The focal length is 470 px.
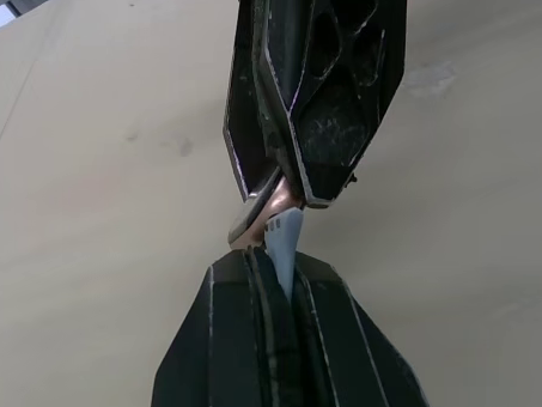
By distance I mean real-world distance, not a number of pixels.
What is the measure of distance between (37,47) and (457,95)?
1.477 feet

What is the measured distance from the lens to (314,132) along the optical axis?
0.294ft

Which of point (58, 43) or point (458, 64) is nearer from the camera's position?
point (458, 64)

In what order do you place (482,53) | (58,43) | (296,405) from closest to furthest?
(296,405), (482,53), (58,43)

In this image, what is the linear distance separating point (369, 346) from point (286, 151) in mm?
41

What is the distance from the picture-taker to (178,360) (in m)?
0.062

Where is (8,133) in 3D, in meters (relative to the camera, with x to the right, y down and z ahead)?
(-0.228, -0.061, 0.395)

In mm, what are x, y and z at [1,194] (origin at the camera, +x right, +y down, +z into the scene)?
(-200, -7, 334)

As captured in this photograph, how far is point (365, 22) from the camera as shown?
9.4 cm

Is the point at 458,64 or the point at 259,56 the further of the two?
the point at 458,64

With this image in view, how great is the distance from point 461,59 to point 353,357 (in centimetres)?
21.6

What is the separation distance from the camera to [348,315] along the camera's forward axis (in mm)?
68

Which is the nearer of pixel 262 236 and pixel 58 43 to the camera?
pixel 262 236

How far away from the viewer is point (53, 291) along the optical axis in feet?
0.818

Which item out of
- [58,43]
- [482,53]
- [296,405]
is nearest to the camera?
[296,405]

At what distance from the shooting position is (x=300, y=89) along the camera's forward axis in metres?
0.089

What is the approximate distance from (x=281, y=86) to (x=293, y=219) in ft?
0.082

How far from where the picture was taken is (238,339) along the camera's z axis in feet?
0.202

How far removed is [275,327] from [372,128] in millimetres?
46

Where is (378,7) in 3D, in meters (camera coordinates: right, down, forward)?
(0.020, -0.037, 0.095)

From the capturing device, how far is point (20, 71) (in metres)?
0.475

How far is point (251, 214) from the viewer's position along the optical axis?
0.316 feet

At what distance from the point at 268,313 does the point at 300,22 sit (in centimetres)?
5.5
